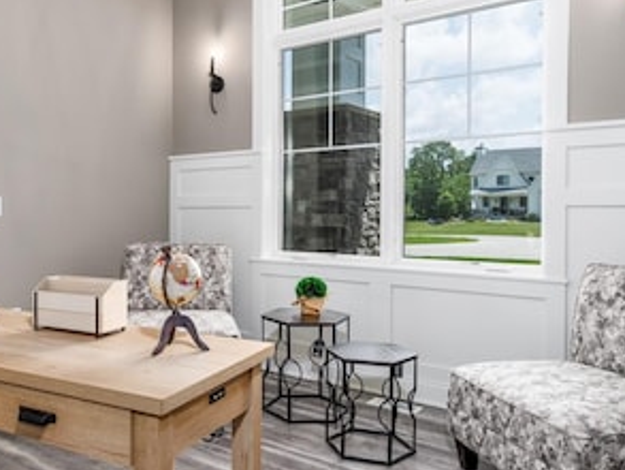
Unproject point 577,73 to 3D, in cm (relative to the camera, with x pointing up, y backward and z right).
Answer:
(80, -318, 126)

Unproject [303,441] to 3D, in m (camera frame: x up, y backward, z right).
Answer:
(-1.01, -3.04, -0.07)

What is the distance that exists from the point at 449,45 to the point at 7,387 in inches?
123

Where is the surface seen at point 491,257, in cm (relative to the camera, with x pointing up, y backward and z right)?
(-11, -356, 96)

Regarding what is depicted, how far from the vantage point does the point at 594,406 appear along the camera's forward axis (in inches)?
90.2

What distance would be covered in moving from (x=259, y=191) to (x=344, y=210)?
608 millimetres

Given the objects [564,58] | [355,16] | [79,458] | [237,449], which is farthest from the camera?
[355,16]

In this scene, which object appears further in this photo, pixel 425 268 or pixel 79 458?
pixel 425 268

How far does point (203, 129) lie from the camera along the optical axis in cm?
444

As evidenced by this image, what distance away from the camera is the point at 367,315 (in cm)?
378

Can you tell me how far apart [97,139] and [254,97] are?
1146 millimetres

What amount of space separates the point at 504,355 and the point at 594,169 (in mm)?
1034

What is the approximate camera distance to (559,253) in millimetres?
3258

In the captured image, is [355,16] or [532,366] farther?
[355,16]

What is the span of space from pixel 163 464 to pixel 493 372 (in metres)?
1.82

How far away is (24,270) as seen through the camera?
11.4ft

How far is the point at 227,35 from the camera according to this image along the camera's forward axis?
4273mm

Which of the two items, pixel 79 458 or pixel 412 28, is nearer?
pixel 79 458

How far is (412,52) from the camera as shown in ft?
12.2

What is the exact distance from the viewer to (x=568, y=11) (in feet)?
10.4

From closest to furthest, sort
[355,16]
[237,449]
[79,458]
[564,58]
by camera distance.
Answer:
[237,449], [79,458], [564,58], [355,16]

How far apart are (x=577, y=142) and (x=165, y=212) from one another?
2.82 m

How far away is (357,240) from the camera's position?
3.96 metres
